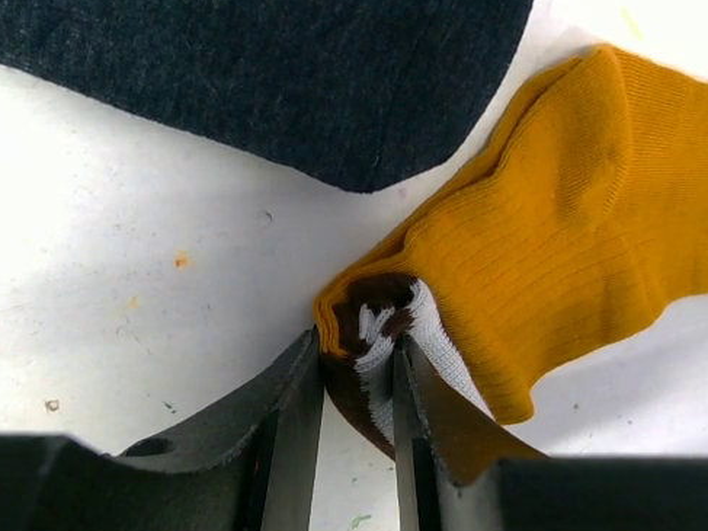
Are you pointing at the sock at pixel (339, 51) closely enough that the miss is under 0.027 meters? No.
Would a 0.01 meters advance of the TCP along its approach vector fall short of the sock at pixel (339, 51)? Yes.
